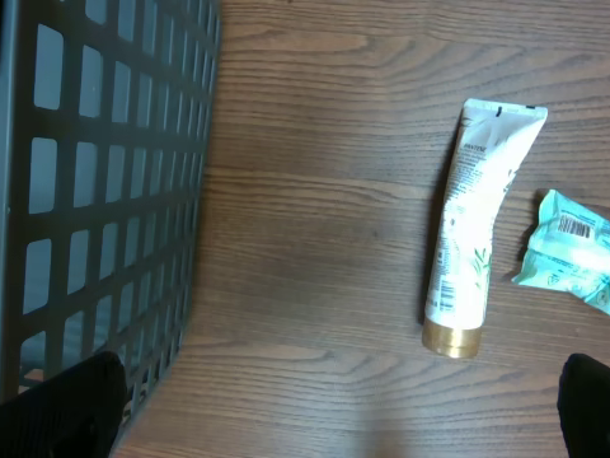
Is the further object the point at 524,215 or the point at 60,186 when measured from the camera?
the point at 524,215

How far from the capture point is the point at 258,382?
40.4 centimetres

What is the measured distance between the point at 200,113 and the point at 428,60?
0.194 m

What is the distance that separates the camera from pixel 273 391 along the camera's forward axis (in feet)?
1.323

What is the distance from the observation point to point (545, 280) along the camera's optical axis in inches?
12.68

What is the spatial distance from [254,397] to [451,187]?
0.891ft

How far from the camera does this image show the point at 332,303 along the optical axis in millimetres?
383

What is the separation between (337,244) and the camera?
375mm

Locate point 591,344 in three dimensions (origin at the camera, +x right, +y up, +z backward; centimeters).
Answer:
(26.3, -10.6, -35.7)

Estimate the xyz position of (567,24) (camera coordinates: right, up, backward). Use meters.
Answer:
(0.217, 0.169, -0.324)

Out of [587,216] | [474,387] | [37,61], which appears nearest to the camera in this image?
[37,61]

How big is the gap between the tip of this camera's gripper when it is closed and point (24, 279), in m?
0.115

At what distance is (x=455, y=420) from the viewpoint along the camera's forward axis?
38.4 cm

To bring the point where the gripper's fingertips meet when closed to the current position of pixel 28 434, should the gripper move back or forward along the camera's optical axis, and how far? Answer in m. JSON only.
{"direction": "back", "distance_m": 0.030}

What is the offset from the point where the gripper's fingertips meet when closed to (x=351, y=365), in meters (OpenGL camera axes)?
(0.038, -0.096, -0.294)

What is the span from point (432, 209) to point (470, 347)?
121 mm

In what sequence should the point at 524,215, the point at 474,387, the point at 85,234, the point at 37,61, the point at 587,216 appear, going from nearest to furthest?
the point at 37,61 < the point at 85,234 < the point at 587,216 < the point at 524,215 < the point at 474,387

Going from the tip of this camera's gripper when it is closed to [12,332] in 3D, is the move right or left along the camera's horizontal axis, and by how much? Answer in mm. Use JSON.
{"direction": "left", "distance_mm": 102}

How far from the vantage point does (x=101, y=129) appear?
18.3 centimetres

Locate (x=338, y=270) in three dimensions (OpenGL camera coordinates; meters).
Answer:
(0.031, -0.038, -0.378)

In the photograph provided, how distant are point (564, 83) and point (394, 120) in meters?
0.146

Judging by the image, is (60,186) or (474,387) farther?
(474,387)

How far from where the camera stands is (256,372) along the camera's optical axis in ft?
1.322

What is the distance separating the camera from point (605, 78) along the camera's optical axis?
0.325 metres

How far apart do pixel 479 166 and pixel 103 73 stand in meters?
0.250

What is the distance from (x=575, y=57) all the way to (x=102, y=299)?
38.7cm

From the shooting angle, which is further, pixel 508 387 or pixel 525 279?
pixel 508 387
